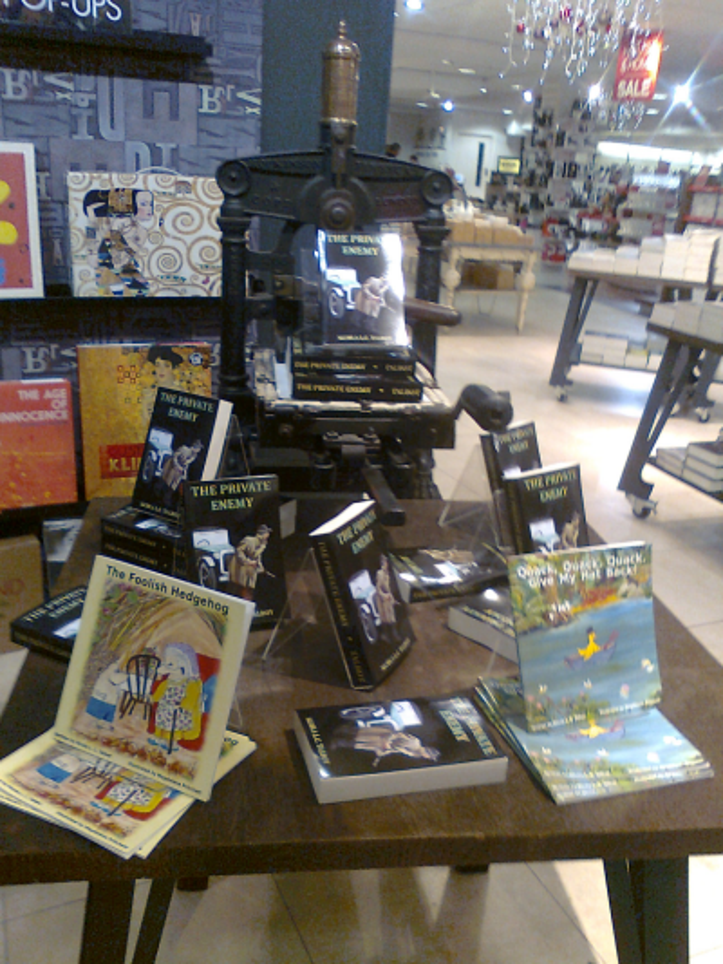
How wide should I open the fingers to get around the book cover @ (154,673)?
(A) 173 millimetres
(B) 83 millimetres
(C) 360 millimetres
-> (A)
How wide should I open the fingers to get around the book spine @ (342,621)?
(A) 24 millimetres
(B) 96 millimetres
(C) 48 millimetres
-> (A)
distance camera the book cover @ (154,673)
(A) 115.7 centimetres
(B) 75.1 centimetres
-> (A)
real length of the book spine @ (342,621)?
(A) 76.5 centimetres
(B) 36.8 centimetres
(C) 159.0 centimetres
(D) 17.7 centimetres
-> (D)
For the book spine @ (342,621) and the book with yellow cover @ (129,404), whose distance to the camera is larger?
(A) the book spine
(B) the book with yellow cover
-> (B)
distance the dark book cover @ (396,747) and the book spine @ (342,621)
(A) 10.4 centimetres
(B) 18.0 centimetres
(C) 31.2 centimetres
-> (B)
